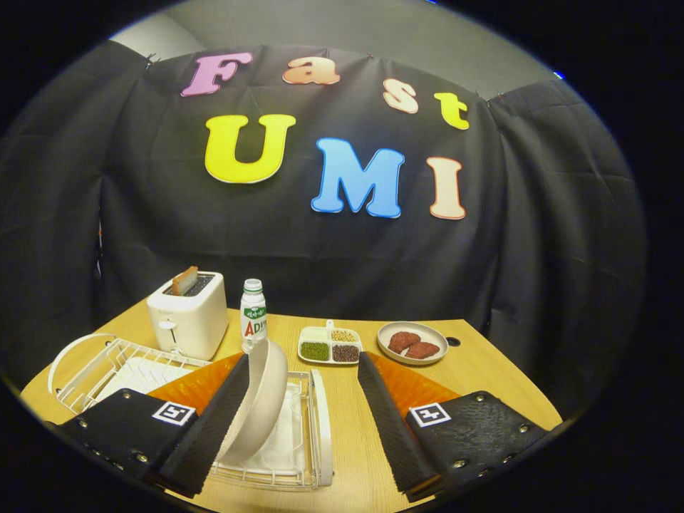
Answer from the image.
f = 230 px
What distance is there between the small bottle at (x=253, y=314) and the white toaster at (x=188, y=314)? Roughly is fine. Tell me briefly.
It comes to 0.12 meters.
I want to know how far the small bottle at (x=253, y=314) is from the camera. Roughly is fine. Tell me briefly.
It's 0.40 meters away.
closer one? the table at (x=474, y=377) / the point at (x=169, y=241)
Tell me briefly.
Going with the table at (x=474, y=377).
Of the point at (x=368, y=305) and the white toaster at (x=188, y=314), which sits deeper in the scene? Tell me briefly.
My answer is the point at (x=368, y=305).
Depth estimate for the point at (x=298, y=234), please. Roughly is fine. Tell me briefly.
Its depth is about 0.78 meters.
